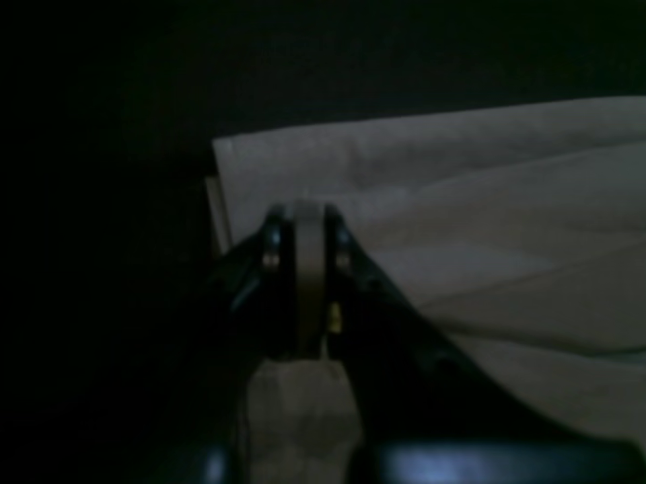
### Is the spot at (239, 217) less than 40 cm away from where the picture was taken? Return a boolean.
true

### Camera distance of the spot at (490, 259)? A rough figure will do.
about 18 cm

### How far does the spot at (523, 269) lie from the point of view of this shot? A rough figure will do.
about 18 cm

### Distance of the spot at (486, 182) from the lens? A rough figure will do.
about 18 cm

### Is the gap between the camera and the spot at (338, 51) smaller than 30 cm? Return a boolean.
true

### camera to the spot at (577, 31) distance pls
A rough figure will do.
about 18 cm

### In this picture, how far from the camera is the spot at (324, 458)? A rough figure will do.
about 18 cm

